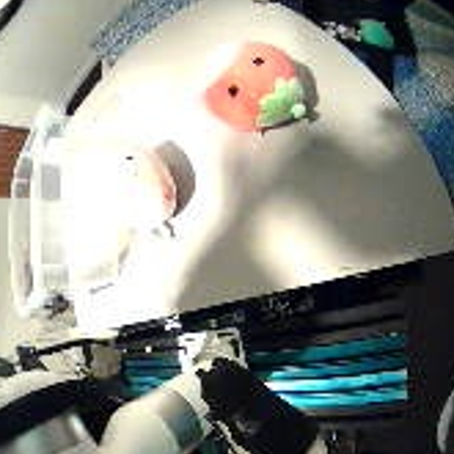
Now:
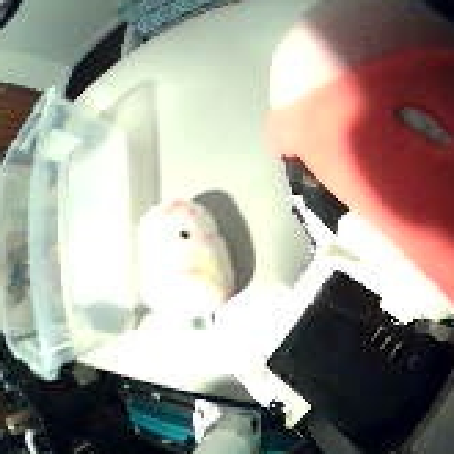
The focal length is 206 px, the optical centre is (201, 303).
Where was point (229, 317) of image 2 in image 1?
[184, 227]
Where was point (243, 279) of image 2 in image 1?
[186, 193]
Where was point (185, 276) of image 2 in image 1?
[128, 179]
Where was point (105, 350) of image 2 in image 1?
[100, 310]
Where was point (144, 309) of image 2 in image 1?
[124, 251]
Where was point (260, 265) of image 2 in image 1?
[198, 176]
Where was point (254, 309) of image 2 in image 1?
[201, 211]
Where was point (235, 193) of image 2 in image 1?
[175, 137]
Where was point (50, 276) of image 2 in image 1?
[44, 215]
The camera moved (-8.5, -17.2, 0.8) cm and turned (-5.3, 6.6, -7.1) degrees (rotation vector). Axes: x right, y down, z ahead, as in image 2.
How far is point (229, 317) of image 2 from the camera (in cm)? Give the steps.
In image 1: (184, 227)
Lens distortion: small
With the camera's turn undone = (184, 227) rotated by (5.3, -6.6, 7.1) degrees = (170, 200)
Parallax in y = 200 - 317 = -117 px
Pixels from centre = 200 - 303 = -103 px
Depth = (focal length × move down - pixels from centre × move ahead) / parallax = (206 × (-17.2) - (-103) × 0.8) / (-117) = (-3543.2 - (-82.4)) / (-117) = -3460.8 / (-117) = 29.6 cm
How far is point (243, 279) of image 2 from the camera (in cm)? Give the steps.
In image 1: (186, 193)
Lens distortion: too large to triangulate
Depth by eye ≈ 26.9 cm
